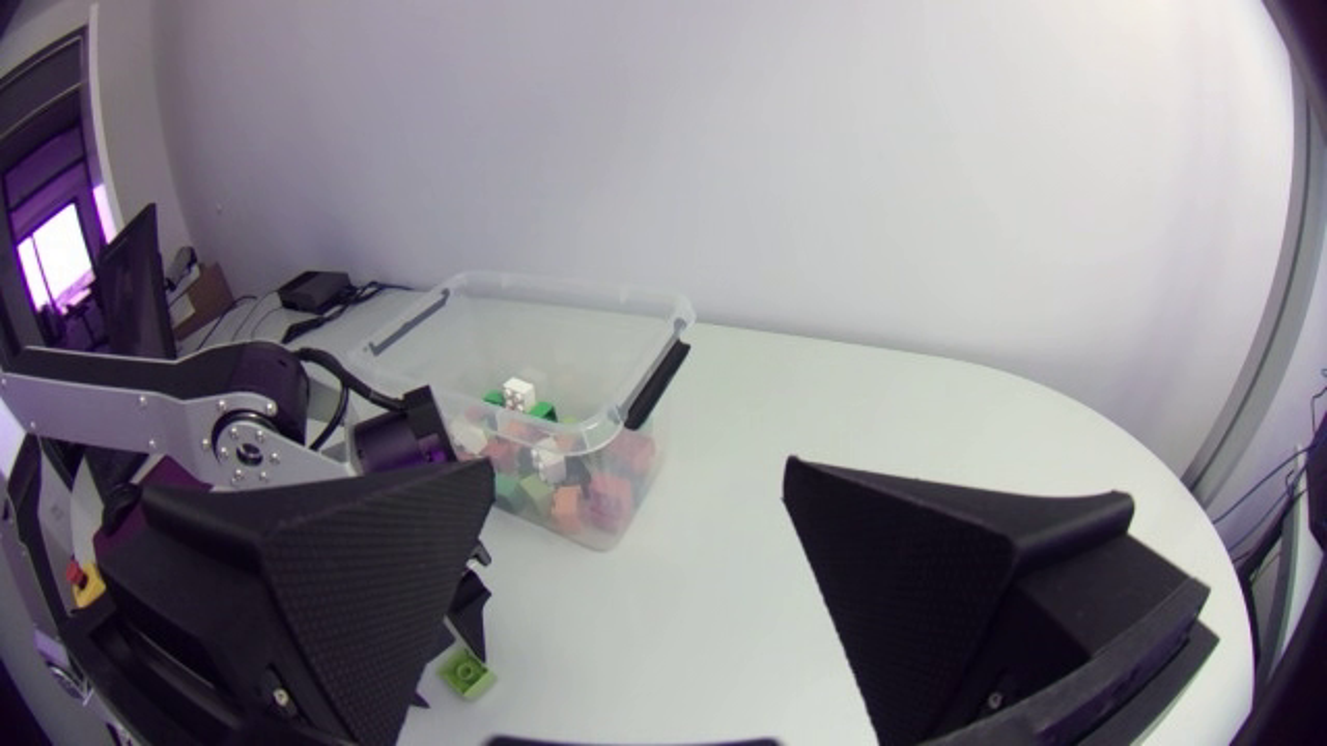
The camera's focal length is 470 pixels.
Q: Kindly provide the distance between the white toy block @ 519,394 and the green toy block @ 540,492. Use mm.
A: Approximately 175 mm.
